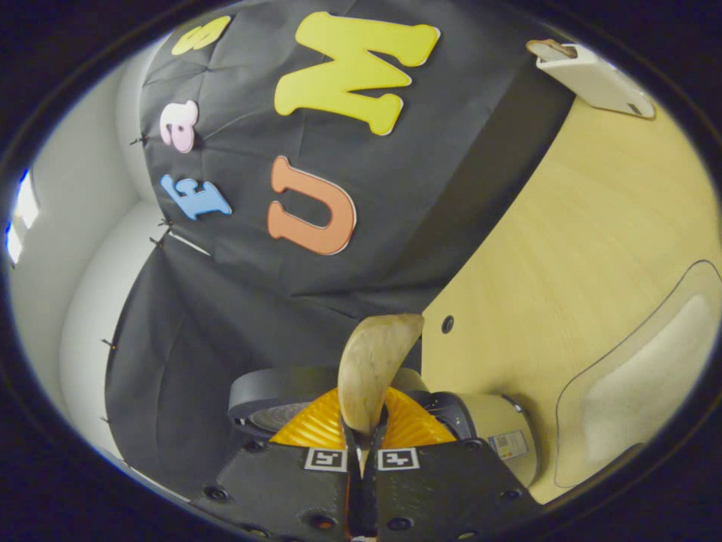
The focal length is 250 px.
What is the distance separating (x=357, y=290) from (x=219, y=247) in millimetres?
599

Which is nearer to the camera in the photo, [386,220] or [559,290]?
[559,290]

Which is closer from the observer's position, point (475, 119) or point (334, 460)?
point (334, 460)

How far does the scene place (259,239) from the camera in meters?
0.826

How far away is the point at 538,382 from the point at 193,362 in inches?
52.62

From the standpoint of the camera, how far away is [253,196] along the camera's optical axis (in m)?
0.679

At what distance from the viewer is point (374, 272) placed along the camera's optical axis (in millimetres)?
827

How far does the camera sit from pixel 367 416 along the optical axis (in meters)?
0.090

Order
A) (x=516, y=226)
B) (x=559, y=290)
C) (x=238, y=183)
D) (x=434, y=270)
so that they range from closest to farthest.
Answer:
(x=559, y=290), (x=516, y=226), (x=238, y=183), (x=434, y=270)

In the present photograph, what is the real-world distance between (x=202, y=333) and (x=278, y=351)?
387mm

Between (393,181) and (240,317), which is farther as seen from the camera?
(240,317)

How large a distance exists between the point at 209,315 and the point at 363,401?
3.302ft

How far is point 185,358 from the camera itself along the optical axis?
91.6cm

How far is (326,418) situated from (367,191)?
1.986ft

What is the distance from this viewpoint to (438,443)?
0.073m

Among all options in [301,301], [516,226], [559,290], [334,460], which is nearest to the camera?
[334,460]

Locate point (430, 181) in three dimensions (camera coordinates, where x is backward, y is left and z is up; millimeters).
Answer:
(-550, -167, 250)

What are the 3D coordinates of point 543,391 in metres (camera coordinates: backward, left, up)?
(-0.273, -0.299, -0.213)

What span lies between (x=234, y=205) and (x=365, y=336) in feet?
2.609

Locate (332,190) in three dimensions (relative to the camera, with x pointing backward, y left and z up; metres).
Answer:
(-0.630, 0.076, 0.247)

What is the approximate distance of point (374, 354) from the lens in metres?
0.096

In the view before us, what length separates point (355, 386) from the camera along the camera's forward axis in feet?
0.304

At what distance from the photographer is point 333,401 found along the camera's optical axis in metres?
0.109
